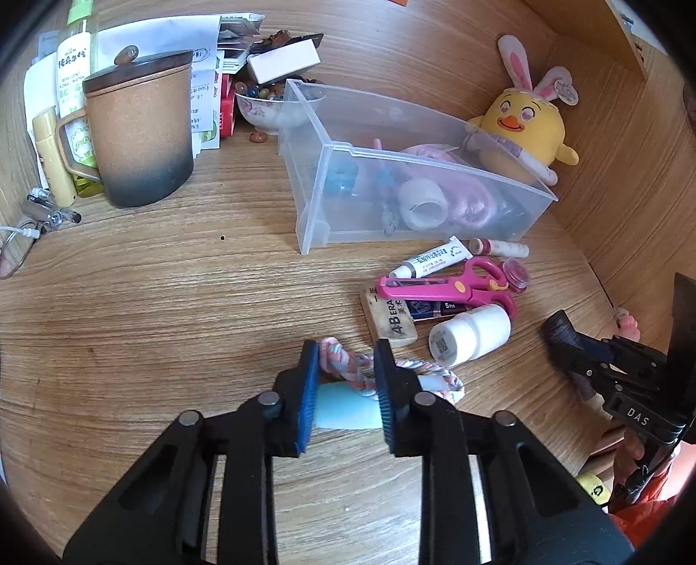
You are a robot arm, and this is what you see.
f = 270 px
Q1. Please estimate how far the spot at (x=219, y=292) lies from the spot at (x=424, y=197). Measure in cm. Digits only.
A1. 14.0

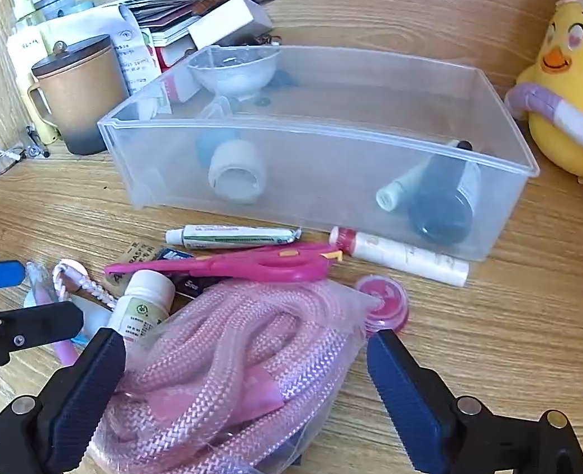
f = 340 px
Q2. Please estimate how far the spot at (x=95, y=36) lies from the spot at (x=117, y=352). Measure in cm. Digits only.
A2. 35.5

